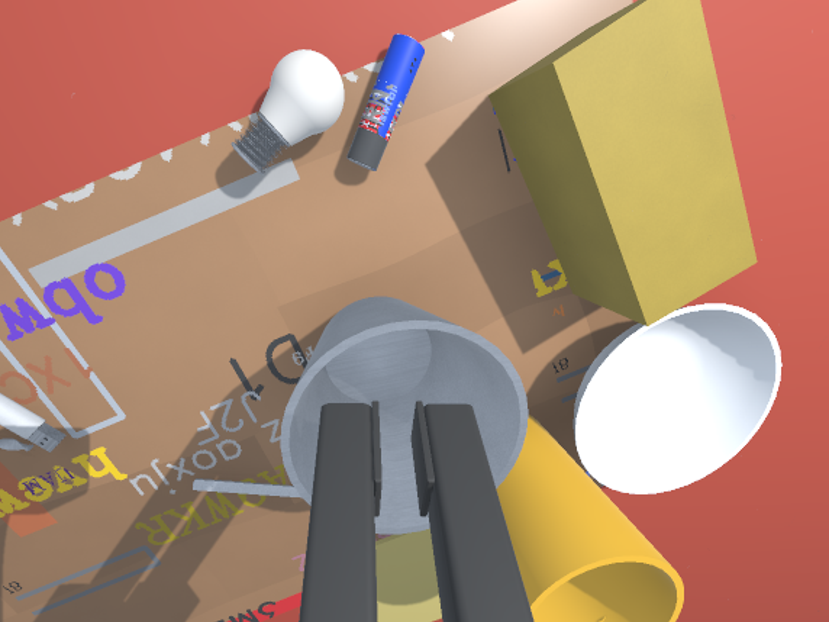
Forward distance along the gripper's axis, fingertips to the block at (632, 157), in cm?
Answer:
approximately 7.8 cm
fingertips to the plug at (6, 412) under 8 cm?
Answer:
no
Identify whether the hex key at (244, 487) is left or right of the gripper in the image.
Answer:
left
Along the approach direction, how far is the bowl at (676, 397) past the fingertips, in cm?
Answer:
approximately 9.3 cm
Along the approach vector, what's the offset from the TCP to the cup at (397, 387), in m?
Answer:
approximately 0.080 m
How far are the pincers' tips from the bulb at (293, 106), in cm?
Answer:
approximately 11.8 cm
